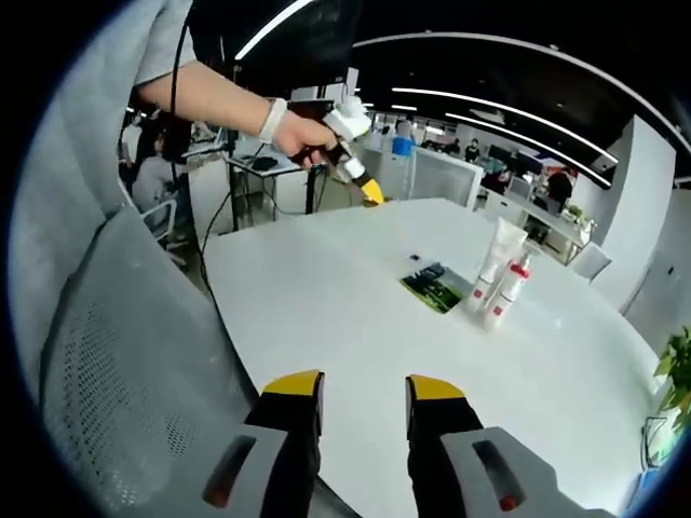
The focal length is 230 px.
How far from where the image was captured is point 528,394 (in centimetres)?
25.4

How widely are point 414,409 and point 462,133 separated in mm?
6289

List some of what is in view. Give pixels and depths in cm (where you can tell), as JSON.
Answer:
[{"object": "grey mesh chair", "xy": [119, 378]}, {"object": "tube", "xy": [498, 250], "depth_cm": 35.0}]

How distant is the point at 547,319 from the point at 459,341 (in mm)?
314

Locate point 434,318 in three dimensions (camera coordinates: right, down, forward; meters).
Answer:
(0.131, 0.085, 0.380)

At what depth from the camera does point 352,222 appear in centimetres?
65.6

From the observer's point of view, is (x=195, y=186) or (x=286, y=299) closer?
(x=286, y=299)

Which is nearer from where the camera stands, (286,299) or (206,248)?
(286,299)

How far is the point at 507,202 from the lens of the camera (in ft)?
6.241

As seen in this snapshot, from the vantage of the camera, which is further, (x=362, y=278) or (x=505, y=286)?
(x=362, y=278)

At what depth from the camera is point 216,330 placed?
0.951 feet

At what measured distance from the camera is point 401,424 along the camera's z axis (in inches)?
8.73

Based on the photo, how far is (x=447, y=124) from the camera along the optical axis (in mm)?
4592

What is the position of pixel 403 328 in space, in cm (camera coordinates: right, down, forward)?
(7.0, 9.3, 35.4)

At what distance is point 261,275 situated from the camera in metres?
0.405

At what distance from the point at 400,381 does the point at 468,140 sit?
6.148 meters

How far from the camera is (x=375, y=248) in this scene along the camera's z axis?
55.0cm

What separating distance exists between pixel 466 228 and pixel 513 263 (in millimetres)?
520
